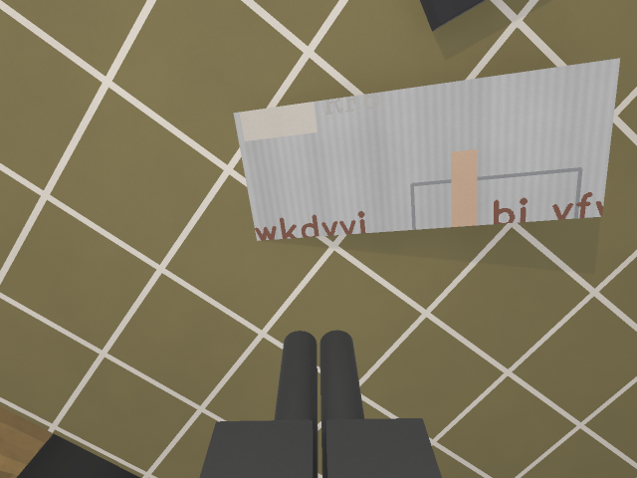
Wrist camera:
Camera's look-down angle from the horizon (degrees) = 72
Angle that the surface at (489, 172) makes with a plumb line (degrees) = 80
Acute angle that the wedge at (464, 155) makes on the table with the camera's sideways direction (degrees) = 7
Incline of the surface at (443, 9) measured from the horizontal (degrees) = 0
